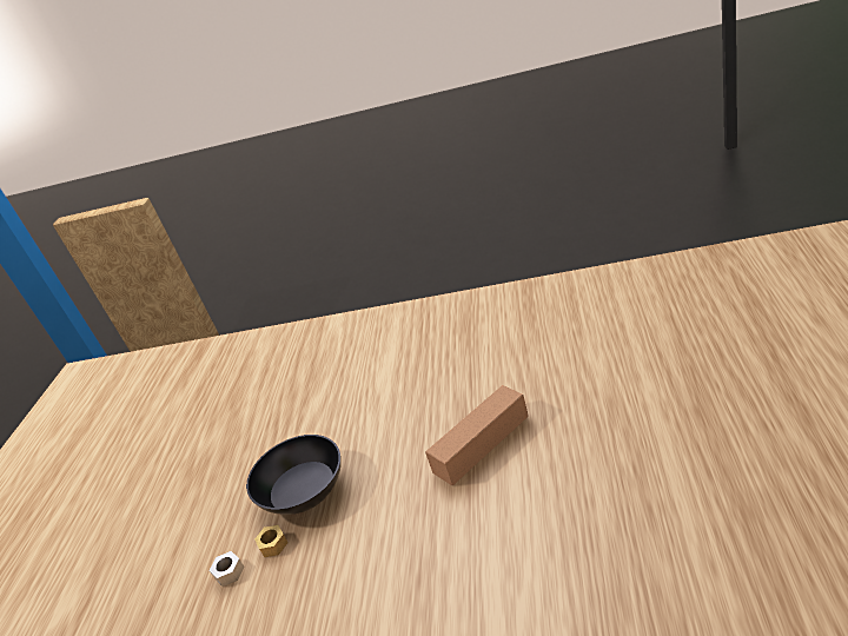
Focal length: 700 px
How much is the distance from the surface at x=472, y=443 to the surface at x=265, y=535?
approximately 8.7 inches
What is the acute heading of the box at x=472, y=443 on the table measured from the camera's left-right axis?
approximately 42 degrees
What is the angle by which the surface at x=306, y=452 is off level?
approximately 54 degrees
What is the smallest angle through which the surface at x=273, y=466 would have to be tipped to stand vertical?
approximately 34 degrees
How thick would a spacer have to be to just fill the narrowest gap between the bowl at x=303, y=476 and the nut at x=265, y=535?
approximately 0.4 inches
